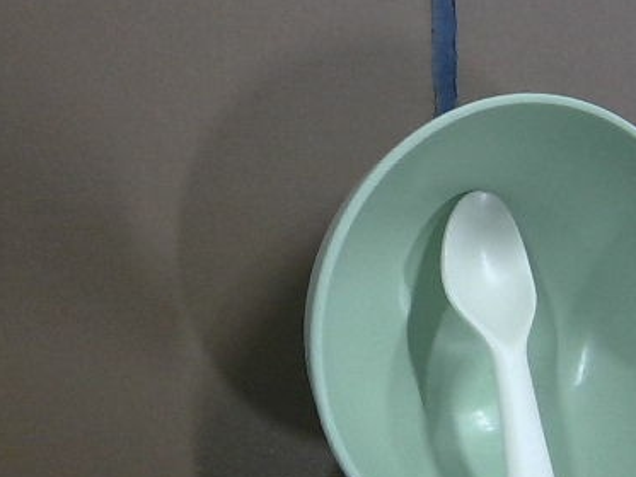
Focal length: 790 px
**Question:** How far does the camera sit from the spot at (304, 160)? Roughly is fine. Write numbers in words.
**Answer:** Twenty-six centimetres

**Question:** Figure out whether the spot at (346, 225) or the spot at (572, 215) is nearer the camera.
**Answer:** The spot at (346, 225)

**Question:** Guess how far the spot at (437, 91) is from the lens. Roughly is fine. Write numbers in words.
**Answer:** Twenty-seven centimetres

